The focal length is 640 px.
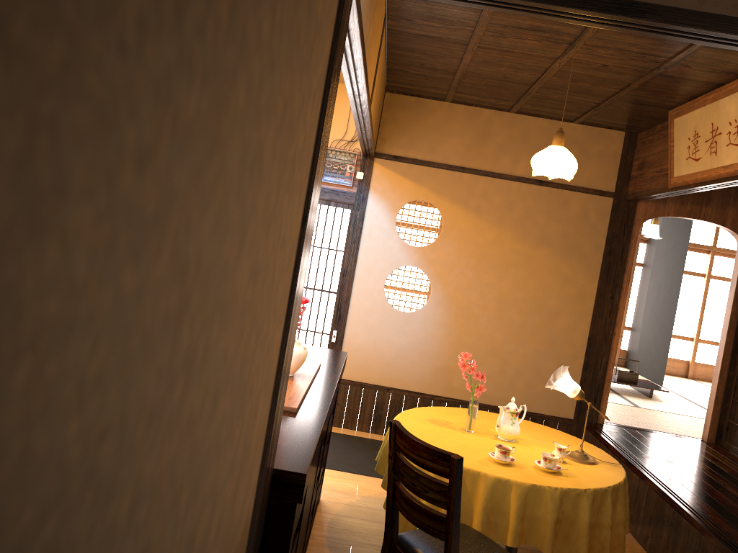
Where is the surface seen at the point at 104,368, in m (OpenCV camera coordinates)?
(-0.24, 0.10, 0.58)

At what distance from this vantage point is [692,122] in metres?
4.40

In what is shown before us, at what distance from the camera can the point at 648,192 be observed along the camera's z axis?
515 cm

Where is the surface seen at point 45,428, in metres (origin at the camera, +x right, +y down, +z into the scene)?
(-0.25, 0.13, 0.49)

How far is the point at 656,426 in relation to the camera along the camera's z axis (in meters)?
5.99

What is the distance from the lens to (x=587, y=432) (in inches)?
220

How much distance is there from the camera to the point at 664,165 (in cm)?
495

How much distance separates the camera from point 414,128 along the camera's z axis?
5675 millimetres

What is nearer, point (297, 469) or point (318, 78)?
point (318, 78)

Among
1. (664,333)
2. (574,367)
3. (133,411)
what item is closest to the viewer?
(133,411)

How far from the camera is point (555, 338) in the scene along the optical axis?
18.7 ft

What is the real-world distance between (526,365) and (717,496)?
186cm

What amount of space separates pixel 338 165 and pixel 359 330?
1479 millimetres

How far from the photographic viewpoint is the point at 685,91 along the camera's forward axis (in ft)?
14.0

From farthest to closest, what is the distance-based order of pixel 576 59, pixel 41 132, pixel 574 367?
pixel 574 367 → pixel 576 59 → pixel 41 132

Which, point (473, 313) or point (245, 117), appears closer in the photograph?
point (245, 117)

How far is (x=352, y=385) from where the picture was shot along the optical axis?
226 inches

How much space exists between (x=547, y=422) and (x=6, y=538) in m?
5.70

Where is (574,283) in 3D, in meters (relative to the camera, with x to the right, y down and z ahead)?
(1.82, 0.22, 5.67)

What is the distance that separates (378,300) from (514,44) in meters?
2.60

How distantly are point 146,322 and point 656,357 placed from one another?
9292 mm

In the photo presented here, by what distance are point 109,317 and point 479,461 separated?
9.70 feet

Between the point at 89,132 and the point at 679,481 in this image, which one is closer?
the point at 89,132
